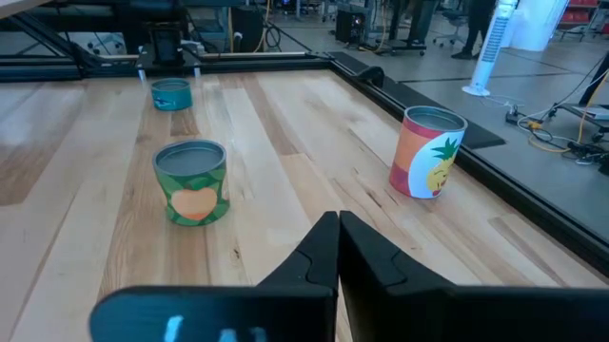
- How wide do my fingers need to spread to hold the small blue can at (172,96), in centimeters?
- Close to 6.0 centimeters.
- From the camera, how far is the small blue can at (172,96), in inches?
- That's 19.5 inches.
